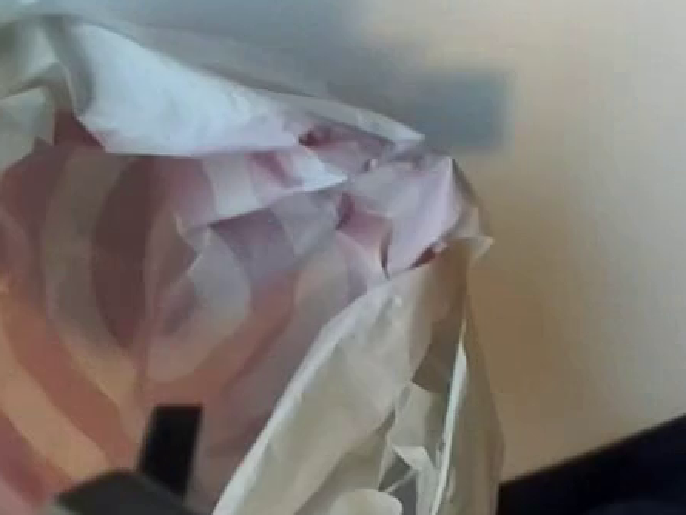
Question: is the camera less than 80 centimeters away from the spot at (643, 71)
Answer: Yes

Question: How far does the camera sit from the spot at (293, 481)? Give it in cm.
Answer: About 39.7 centimeters

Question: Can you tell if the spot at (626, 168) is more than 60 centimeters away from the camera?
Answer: No

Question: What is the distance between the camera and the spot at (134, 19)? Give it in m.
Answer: About 0.464 meters

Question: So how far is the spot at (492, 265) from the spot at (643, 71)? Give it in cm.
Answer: About 10.0 centimeters

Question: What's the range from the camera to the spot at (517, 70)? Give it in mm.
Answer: About 462 millimeters

